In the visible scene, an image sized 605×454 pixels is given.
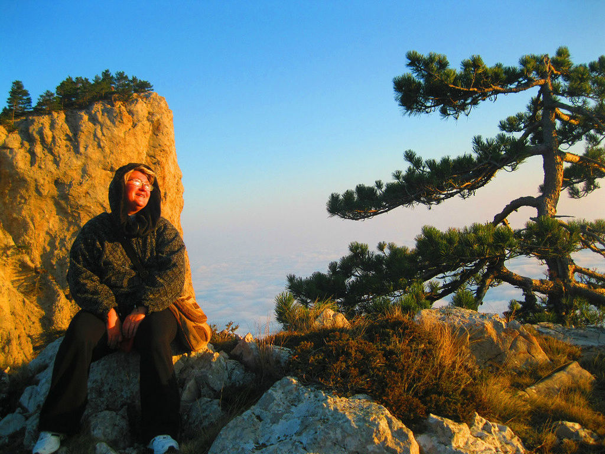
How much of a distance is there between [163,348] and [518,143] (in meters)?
7.04

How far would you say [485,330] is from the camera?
14.9 feet

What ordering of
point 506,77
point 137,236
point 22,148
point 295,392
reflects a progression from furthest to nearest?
point 506,77
point 22,148
point 137,236
point 295,392

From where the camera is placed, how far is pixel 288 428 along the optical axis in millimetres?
2846

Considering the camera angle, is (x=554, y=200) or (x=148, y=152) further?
(x=554, y=200)

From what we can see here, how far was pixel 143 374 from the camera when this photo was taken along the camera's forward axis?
3.25m

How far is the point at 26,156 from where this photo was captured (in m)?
5.94

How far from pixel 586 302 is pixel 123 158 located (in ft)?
25.9

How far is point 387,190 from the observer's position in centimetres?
810

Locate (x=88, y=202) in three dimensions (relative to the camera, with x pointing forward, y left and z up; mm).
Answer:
(6121, 3206, 368)

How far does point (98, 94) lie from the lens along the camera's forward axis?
263 inches

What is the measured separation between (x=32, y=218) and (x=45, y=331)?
166 cm

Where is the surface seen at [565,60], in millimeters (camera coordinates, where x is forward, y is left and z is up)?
(8352, -5390, 3418)

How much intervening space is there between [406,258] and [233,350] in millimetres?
4105

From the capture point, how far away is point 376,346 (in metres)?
3.67

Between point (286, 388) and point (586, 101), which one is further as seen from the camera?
point (586, 101)

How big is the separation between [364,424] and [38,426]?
249 centimetres

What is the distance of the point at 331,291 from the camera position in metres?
7.84

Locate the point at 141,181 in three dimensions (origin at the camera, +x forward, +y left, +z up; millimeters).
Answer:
(3887, 1534, 431)

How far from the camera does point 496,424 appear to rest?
307 cm

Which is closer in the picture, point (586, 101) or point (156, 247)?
point (156, 247)

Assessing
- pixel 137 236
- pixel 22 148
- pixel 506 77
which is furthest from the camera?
pixel 506 77

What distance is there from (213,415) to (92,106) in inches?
207
